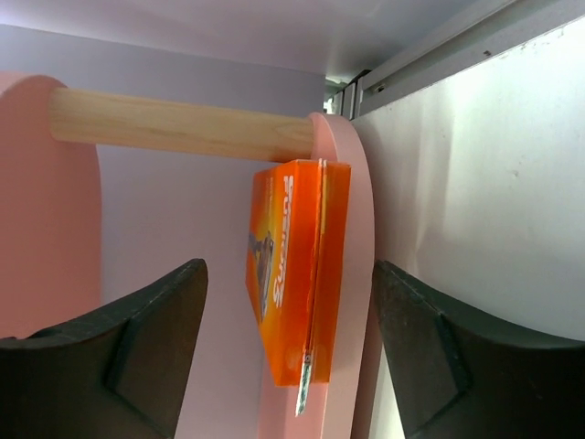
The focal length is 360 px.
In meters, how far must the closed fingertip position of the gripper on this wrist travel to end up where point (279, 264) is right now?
0.019

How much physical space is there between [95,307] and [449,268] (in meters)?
0.293

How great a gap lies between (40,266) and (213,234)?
151 millimetres

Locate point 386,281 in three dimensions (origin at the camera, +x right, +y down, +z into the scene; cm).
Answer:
(3.5, 2.3, 13.0)

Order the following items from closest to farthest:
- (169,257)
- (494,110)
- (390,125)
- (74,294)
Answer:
1. (494,110)
2. (390,125)
3. (74,294)
4. (169,257)

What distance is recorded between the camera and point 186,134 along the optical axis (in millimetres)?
211

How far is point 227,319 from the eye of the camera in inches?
13.96

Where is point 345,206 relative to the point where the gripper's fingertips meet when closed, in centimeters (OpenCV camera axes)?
(2.6, -2.4, 0.4)

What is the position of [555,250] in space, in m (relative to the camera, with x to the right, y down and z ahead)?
(0.069, 0.008, 0.092)

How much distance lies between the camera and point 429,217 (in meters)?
0.148

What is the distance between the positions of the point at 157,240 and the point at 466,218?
10.77 inches

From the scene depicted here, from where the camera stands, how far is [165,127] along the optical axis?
208 millimetres

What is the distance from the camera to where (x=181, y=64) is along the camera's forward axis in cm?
31.8

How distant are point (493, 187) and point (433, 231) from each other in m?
0.034

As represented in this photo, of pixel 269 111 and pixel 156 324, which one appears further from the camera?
pixel 269 111

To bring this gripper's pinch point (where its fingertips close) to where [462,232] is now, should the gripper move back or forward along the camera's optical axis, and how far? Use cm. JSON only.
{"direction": "back", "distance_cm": 2.2}

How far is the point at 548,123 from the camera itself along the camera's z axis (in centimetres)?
9.7

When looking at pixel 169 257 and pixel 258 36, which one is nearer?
pixel 258 36

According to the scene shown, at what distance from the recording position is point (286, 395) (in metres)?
0.255

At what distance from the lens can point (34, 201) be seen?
0.192 m

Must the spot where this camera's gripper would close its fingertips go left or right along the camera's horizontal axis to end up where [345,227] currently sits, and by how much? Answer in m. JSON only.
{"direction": "right", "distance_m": 0.026}

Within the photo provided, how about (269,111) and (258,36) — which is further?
(269,111)

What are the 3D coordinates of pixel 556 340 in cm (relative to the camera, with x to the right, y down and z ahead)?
(4.9, 2.3, 6.6)

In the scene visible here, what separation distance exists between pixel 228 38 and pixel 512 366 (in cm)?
29.1

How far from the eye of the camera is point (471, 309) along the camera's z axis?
90mm

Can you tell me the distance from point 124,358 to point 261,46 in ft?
0.884

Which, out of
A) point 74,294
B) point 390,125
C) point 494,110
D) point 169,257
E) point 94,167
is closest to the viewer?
point 494,110
